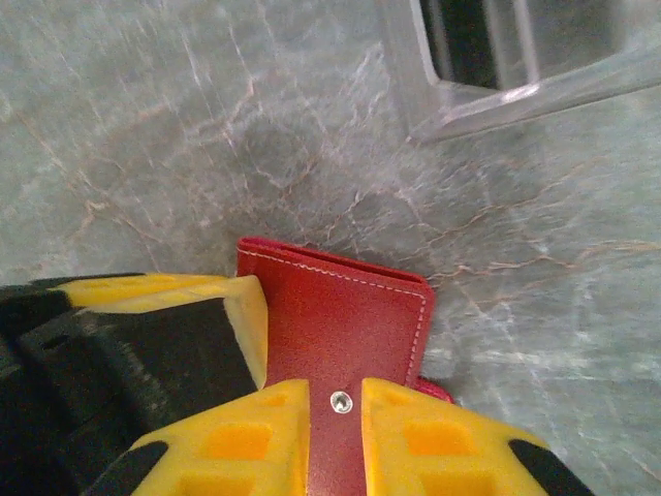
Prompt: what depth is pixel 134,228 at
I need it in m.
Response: The range from the camera to pixel 134,228 is 0.187 m.

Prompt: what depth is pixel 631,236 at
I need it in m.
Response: The range from the camera to pixel 631,236 is 0.120 m.

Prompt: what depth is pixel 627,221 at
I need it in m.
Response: The range from the camera to pixel 627,221 is 0.119 m.

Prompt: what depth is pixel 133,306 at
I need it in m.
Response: The range from the camera to pixel 133,306 is 0.112 m.

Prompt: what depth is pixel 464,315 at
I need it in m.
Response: The range from the camera to pixel 464,315 is 0.142 m.

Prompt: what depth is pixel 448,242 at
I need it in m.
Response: The range from the camera to pixel 448,242 is 0.139 m.

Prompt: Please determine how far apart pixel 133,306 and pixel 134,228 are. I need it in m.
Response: Between pixel 133,306 and pixel 134,228, the distance is 0.087 m.

